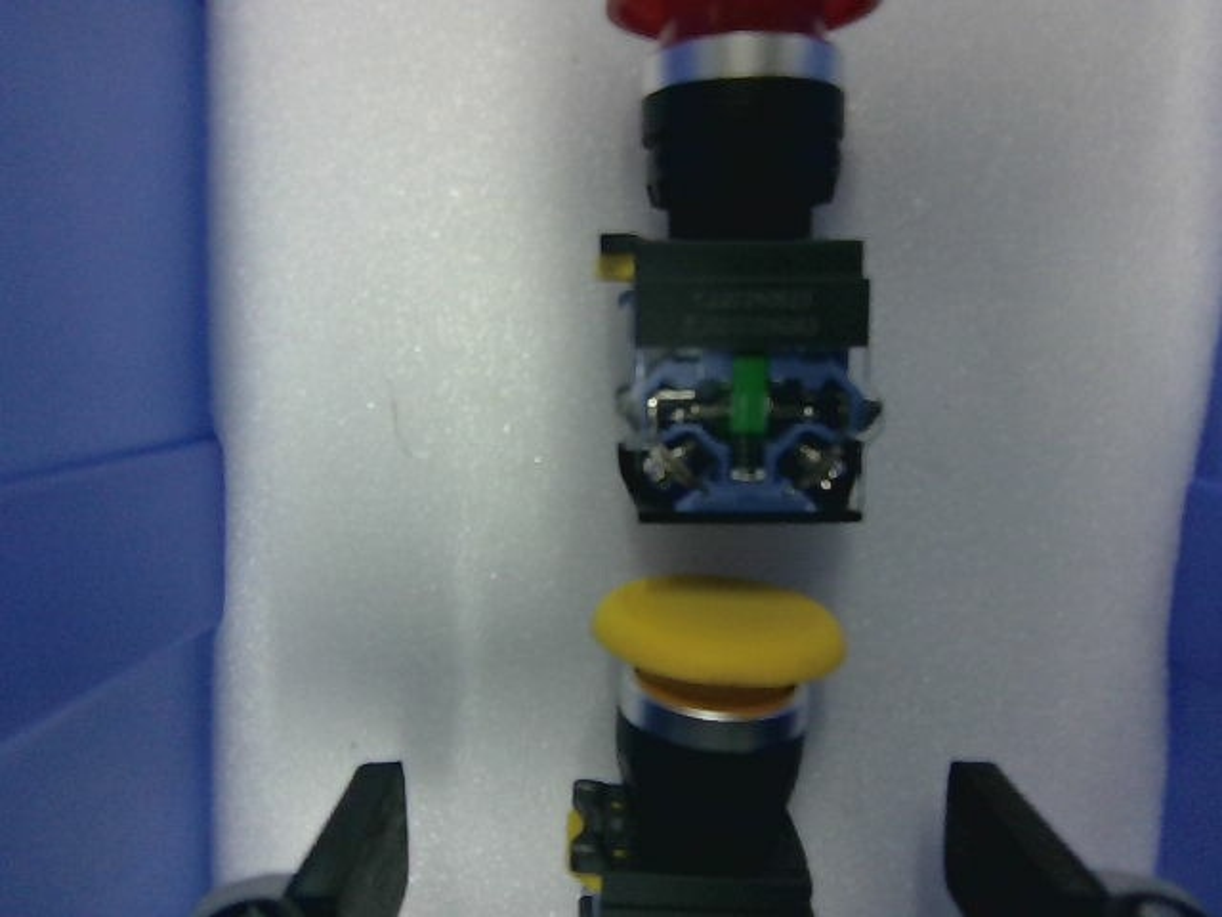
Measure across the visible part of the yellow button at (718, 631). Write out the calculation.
Actual size ~ 3.8 cm
Opposite edges: (594, 623), (842, 639)
Size in pixels = sqrt((842 - 594)**2 + (639 - 623)**2) = 249 px
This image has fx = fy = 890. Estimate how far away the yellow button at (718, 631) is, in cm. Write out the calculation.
Depth = focal length * actual size / size in pixels = 890 * 3.8 / 249 = 13.6 cm
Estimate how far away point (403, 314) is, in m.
0.152
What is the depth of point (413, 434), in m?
0.154
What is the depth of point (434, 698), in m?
0.159
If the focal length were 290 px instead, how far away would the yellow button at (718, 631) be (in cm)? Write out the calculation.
Depth = focal length * actual size / size in pixels = 290 * 3.8 / 249 = 4.4 cm
